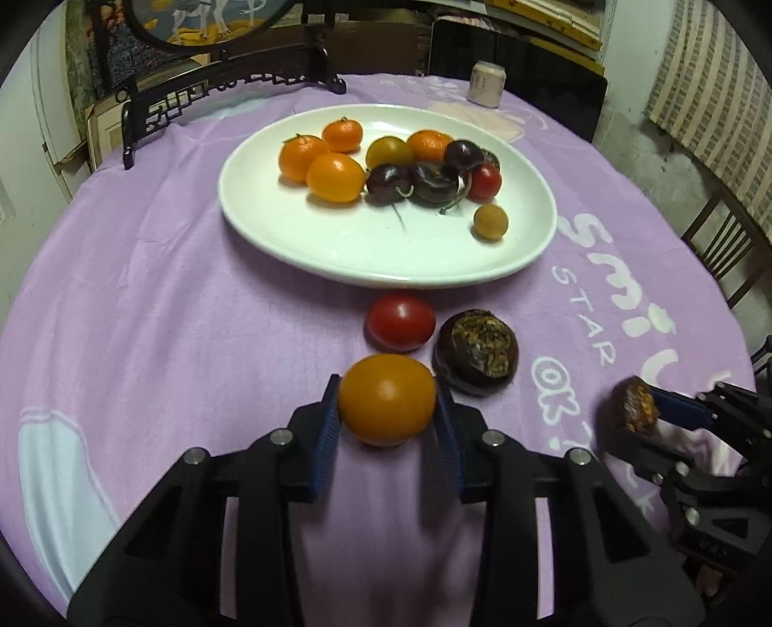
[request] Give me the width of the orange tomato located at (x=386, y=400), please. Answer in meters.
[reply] It's about 0.035 m across.
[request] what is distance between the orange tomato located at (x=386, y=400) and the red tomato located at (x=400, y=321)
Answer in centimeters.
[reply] Roughly 4.6 cm in a straight line.
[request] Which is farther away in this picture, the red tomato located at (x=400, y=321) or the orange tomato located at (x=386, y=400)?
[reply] It's the red tomato.
